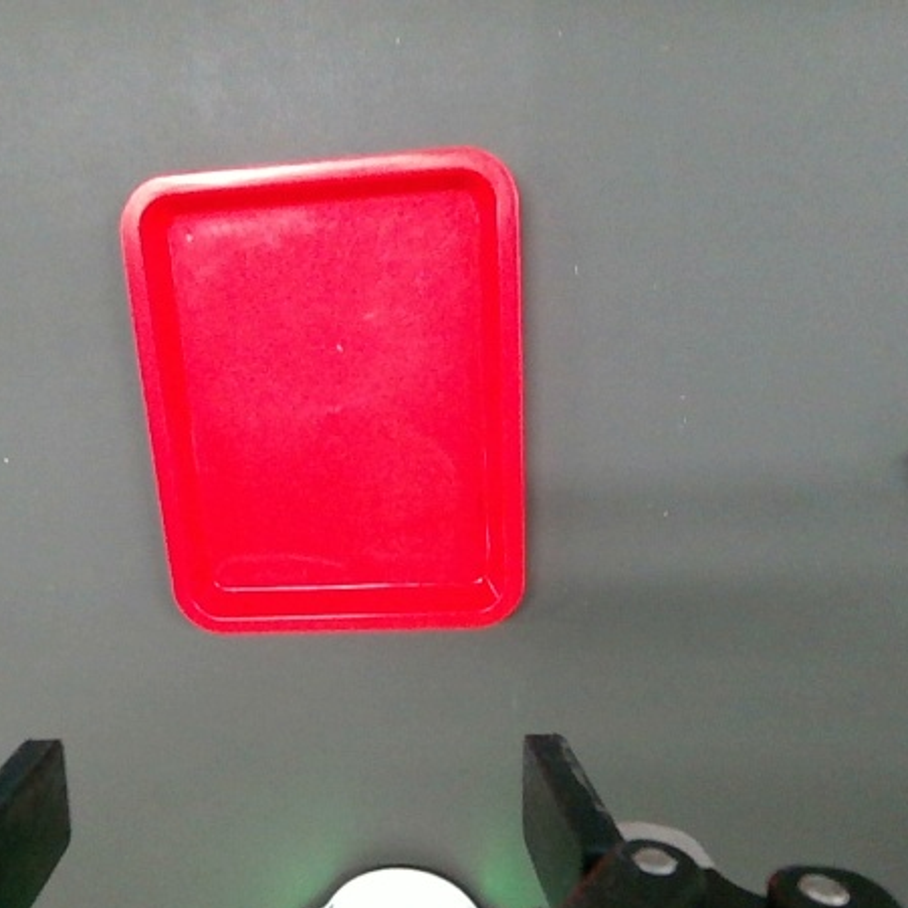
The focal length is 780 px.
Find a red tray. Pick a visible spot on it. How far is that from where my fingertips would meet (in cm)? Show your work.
Where the fingertips would meet: at (298, 788), depth ≈ 16.4 cm
Red tray: at (325, 303), depth ≈ 55.4 cm
Forward = object depth - fingertip depth = 55.4 - 16.4 = 39.0 cm
Right of the fingertips ≈ -0.5 cm
Down from the fingertips ≈ -19.6 cm
Distance = sqrt(forward^2 + right^2 + down^2) = sqrt(39.0^2 + (-0.5)^2 + (-19.6)^2) = 43.7 cm
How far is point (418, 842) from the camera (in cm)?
68.1
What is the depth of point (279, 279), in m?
0.55
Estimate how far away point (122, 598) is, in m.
0.64
